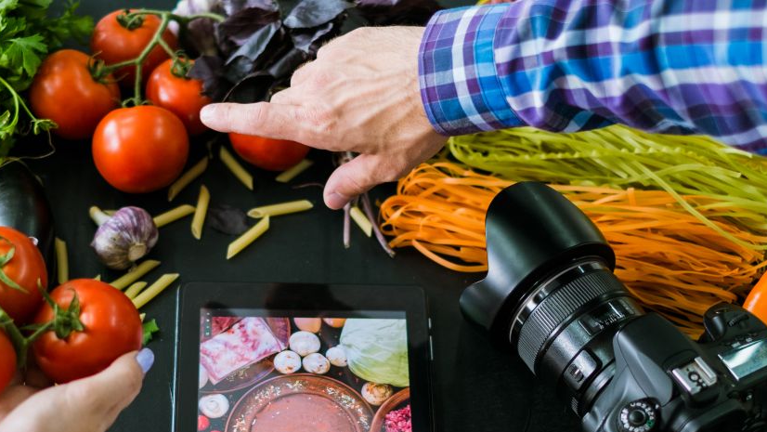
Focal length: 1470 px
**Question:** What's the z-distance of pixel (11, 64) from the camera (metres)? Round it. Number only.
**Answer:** 1.01

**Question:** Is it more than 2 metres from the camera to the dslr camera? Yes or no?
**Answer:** no

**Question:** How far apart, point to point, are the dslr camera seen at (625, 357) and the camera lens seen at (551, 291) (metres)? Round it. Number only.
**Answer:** 0.08

